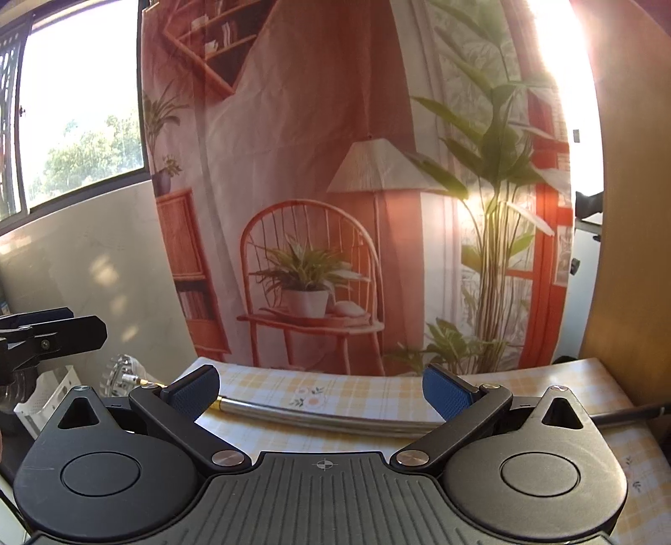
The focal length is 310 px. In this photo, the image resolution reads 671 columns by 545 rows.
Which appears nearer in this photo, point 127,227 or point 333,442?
point 333,442

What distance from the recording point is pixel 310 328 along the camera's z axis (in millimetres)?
934

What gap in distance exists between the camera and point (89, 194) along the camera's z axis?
1.058 metres

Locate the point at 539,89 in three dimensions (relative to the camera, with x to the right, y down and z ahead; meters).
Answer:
(0.491, -0.462, 0.467)

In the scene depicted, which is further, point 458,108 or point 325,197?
point 325,197

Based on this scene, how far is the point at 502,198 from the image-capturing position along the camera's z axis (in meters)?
0.608

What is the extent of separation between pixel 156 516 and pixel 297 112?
0.820m

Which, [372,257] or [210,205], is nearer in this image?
[372,257]

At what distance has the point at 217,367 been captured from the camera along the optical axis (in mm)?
696

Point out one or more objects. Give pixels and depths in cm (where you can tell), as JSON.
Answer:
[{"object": "white slotted basket", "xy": [46, 398]}, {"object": "glass bowl", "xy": [126, 375]}, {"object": "metal tube", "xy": [314, 419], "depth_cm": 46.6}]

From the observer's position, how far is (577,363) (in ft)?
1.565

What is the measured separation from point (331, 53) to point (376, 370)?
0.875m

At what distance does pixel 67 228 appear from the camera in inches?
40.06

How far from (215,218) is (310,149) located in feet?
1.195

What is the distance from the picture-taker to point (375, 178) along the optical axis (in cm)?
70.0

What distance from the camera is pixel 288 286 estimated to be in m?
0.905

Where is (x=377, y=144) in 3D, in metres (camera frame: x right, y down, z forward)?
(0.129, -0.345, 0.663)

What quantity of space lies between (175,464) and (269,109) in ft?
2.767
